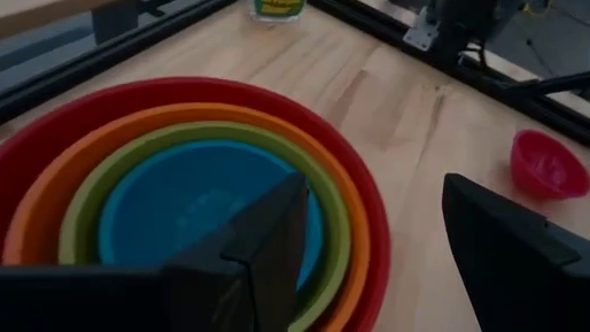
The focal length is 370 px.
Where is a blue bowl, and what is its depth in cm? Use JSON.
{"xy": [192, 186], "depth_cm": 30.9}
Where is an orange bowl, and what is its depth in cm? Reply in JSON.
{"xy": [31, 240], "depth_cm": 20.5}
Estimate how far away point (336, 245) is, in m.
0.28
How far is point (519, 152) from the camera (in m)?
0.50
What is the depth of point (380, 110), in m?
0.55
